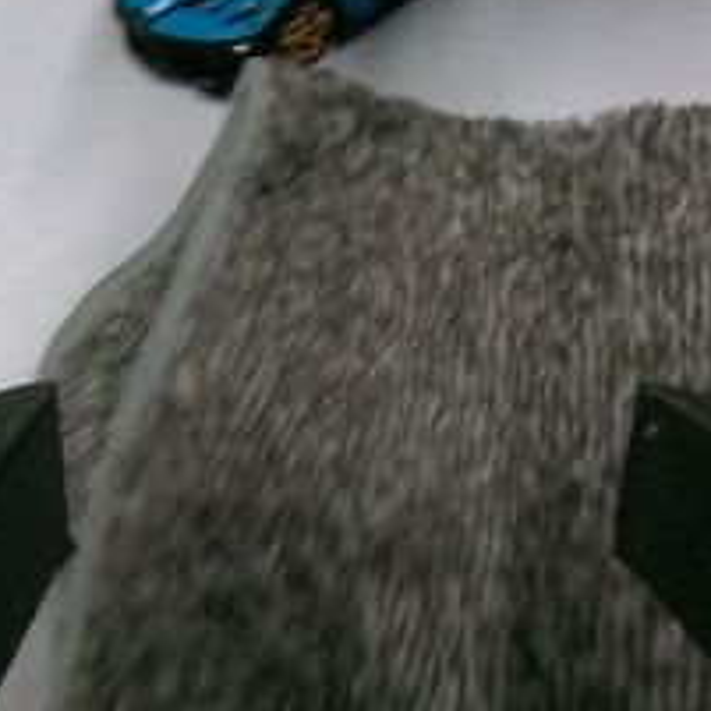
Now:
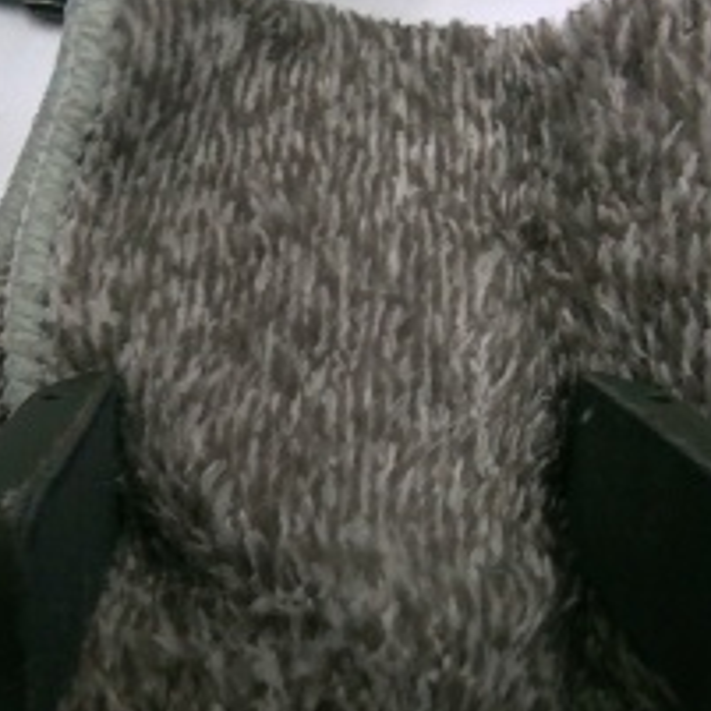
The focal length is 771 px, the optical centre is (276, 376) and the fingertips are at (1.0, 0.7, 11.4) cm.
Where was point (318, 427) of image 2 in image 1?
[388, 381]
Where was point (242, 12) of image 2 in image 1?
[354, 106]
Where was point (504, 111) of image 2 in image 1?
[540, 171]
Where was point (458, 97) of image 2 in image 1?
[503, 164]
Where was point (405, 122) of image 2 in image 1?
[462, 182]
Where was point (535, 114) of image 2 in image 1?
[566, 172]
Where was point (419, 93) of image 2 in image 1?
[474, 163]
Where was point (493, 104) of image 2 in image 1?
[531, 167]
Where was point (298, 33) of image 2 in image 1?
[391, 123]
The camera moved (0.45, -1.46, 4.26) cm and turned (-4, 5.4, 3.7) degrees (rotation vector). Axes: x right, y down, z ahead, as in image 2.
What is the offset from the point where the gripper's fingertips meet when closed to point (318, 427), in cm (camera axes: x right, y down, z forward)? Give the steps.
In image 1: (388, 381)
Lens distortion: small
Corrected for the turn = (388, 381) rotated by (4, -5.4, -3.7) degrees = (313, 322)
Parallax in y = 322 − 427 = -105 px
Pixels from centre = 322 − 376 = -54 px
Depth = (focal length × move down − pixels from centre × move ahead) / parallax = (771 × (-1.46) − (-54) × 4.26) / (-105) = (-1125.66 − (-230.04)) / (-105) = -895.62 / (-105) = 8.5 cm
Right of the camera = (x − centre x) × depth / focal length = (318 − 276) × 8.5 / 771 = 0.5 cm
Down from the camera = (y − centre y) × depth / focal length = (427 − 376) × 8.5 / 771 = 0.6 cm
Offset = (right, down, depth) − fingertips = (0.5, 0.6, 8.5) − (1.0, 0.7, 11.4) = (-0.5, -0.1, -2.9) cm
Between the fingers? maybe
